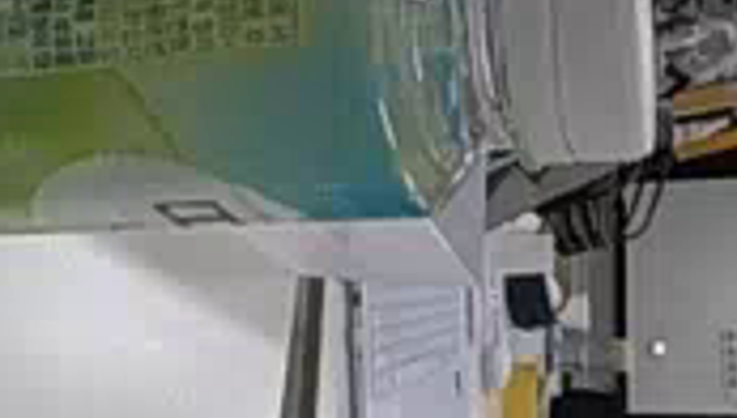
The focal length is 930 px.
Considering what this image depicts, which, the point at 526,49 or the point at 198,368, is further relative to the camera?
the point at 198,368

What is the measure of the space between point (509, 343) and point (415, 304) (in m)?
0.488

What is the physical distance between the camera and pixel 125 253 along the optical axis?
1.047ft

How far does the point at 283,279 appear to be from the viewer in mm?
436

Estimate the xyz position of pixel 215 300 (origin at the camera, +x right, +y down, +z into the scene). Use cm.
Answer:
(-6.0, 3.6, 37.5)

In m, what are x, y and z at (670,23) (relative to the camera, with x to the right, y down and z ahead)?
(1.450, -0.887, 4.302)

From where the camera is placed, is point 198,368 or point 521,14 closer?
point 521,14

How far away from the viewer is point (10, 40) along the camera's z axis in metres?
0.140

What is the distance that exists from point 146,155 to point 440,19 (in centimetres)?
4.7

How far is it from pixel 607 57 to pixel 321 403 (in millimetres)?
638

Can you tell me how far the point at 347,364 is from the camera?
789mm

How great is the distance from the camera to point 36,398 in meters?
0.274

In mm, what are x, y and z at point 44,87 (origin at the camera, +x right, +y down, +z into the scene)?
(-47, -18, 138)

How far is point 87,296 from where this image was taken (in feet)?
0.979

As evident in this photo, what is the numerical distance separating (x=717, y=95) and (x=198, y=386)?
554.2 centimetres

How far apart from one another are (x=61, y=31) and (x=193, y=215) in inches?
1.34

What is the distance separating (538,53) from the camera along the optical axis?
0.411 feet

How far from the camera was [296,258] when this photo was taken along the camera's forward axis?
0.411 m

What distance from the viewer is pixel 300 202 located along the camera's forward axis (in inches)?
5.53

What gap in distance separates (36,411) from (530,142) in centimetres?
19.6
